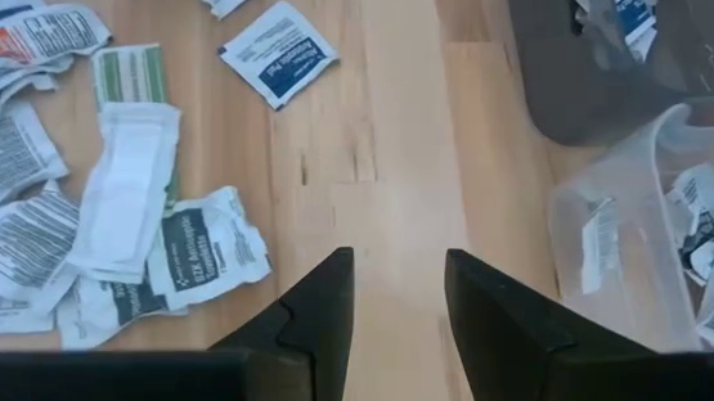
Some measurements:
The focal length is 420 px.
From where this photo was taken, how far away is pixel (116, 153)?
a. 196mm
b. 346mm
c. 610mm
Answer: a.
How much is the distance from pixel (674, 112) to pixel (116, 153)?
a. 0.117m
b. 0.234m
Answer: b.
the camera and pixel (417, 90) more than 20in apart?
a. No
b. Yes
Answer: a.
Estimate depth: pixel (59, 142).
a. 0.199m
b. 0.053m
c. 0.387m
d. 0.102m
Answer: a.
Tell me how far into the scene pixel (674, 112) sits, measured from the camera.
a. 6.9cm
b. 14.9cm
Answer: b.
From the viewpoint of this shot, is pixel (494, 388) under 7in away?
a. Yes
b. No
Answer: a.
